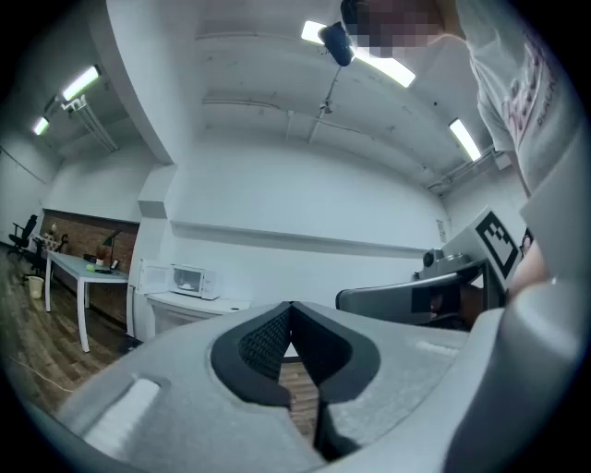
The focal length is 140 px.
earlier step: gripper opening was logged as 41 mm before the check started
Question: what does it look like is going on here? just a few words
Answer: someone handling or setting up gripper gear

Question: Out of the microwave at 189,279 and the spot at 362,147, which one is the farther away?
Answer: spot at 362,147

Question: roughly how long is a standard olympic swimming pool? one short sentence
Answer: an olympic swimming pool is 50 metres long.

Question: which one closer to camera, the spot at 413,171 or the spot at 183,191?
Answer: spot at 183,191

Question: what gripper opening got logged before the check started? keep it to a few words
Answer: 41 mm

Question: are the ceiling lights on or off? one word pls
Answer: on

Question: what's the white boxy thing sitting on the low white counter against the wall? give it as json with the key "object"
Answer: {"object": "microwave"}

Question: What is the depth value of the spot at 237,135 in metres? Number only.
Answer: 1.80

